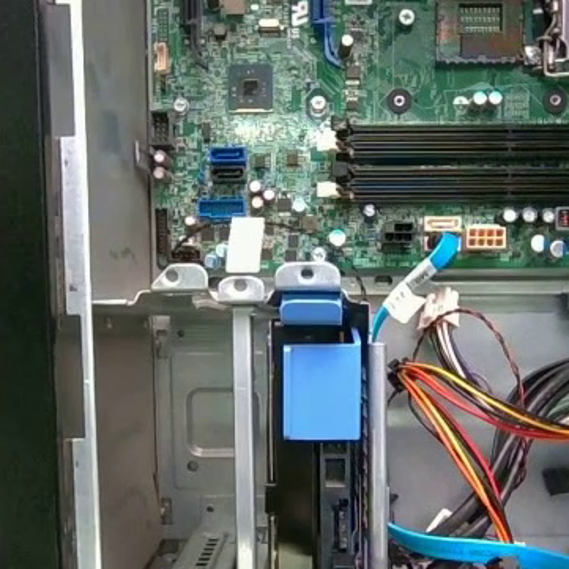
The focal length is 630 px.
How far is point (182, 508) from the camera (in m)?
0.33
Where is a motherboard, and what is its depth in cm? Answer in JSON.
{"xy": [375, 122], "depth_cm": 29.8}
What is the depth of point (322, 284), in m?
0.17
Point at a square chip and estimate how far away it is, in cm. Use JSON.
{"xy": [249, 82], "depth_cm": 29.5}
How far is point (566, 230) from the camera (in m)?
0.30
